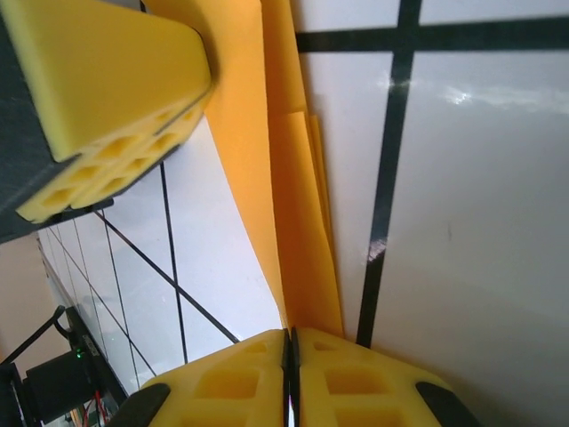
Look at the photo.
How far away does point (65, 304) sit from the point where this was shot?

54.5cm.

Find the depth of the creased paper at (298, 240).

8.6cm.

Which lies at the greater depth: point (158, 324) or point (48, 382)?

Point (48, 382).

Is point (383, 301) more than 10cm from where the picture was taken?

No.

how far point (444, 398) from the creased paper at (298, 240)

4.4cm.

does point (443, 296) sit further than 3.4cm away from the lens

Yes.

